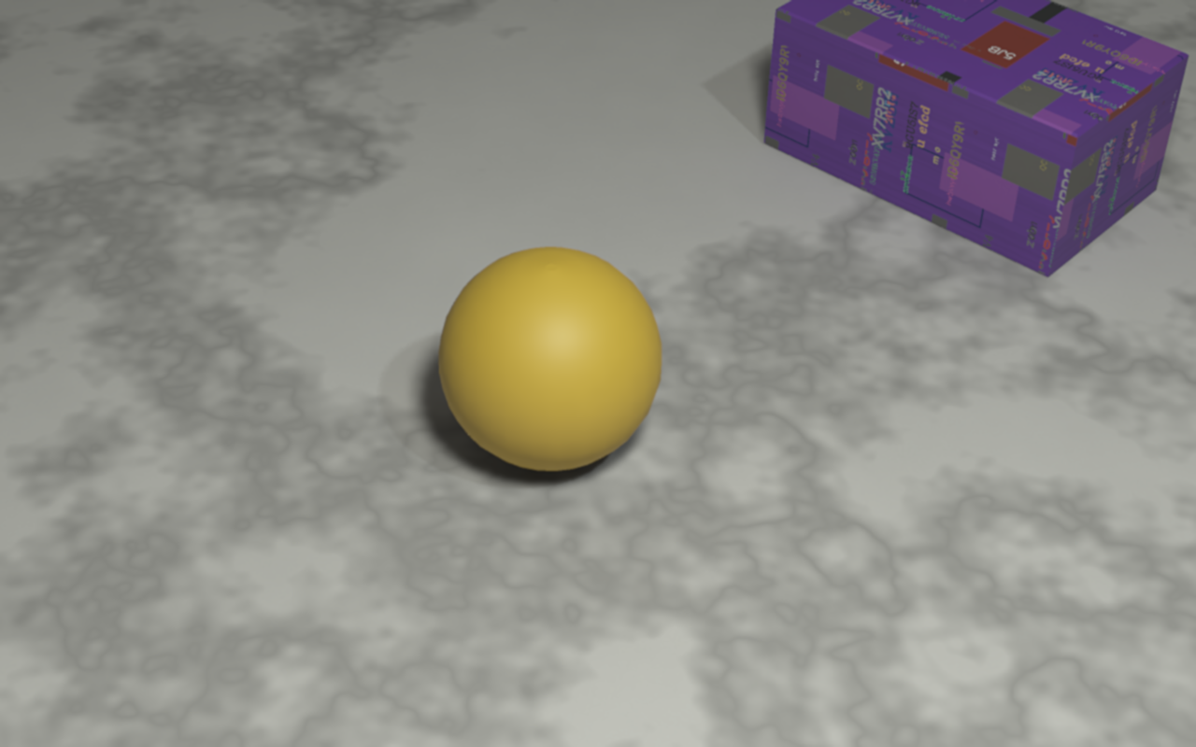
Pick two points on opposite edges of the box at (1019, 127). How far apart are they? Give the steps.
True size ≈ 15.0 cm
Opposite edges: (774, 32), (1158, 181)
Size in pixels = √((1158 - 774)² + (181 - 32)²) = 412 px
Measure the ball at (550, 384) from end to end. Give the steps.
True size ≈ 6.5 cm
Opposite edges: (550, 246), (550, 470)
Size in pixels = 470 - 246 = 224 px
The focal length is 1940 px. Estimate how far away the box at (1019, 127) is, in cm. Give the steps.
Depth = focal length × true size / size in pixels = 1940 × 15.0 / 412 = 70.6 cm
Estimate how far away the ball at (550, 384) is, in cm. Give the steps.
Depth = focal length × true size / size in pixels = 1940 × 6.5 / 224 = 56.3 cm
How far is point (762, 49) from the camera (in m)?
0.794
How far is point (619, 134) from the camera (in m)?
0.740
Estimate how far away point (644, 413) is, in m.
0.571
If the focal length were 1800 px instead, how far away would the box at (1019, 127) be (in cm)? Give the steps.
Depth = focal length × true size / size in pixels = 1800 × 15.0 / 412 = 65.5 cm
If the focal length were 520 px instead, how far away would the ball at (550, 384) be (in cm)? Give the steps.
Depth = focal length × true size / size in pixels = 520 × 6.5 / 224 = 15.1 cm
